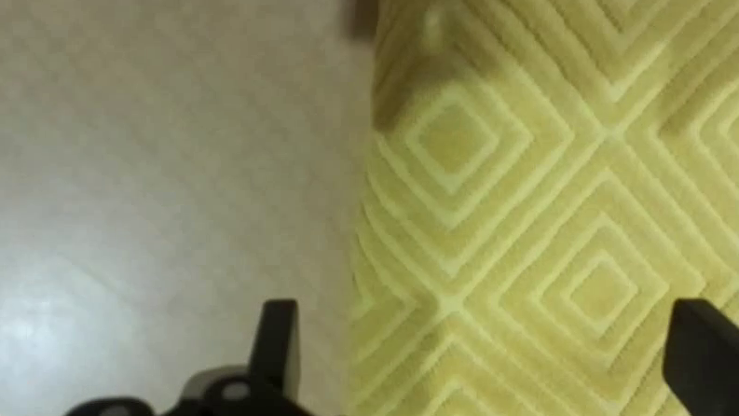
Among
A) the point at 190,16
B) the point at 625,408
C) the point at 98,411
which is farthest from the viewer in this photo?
the point at 625,408

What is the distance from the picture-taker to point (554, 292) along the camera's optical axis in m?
0.256

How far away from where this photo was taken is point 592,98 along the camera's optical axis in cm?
23.8

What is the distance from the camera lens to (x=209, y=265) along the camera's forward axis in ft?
0.848

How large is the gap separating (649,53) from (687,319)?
11.7cm

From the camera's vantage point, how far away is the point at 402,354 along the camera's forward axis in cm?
26.0

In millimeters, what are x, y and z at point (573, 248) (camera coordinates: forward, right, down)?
(252, 75, 15)

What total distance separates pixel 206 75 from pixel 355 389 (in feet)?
0.432

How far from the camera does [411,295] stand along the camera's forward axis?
0.835 ft

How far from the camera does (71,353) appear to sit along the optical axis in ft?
0.847

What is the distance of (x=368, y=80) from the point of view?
251mm

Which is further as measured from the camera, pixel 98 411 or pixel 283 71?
pixel 283 71

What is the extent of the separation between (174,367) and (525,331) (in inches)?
5.43

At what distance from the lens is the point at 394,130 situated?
9.53 inches

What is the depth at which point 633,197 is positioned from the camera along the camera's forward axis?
9.80 inches

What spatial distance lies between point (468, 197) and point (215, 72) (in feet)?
0.324

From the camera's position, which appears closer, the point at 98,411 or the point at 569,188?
the point at 98,411

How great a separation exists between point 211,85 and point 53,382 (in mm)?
131

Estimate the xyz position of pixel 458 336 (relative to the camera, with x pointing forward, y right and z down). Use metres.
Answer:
(0.257, 0.034, 0.049)

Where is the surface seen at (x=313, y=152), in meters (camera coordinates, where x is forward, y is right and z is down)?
(0.254, -0.021, -0.020)

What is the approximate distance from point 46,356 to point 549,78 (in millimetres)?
211

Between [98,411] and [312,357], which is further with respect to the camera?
[312,357]

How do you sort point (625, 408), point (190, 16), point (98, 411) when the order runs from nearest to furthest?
point (98, 411), point (190, 16), point (625, 408)
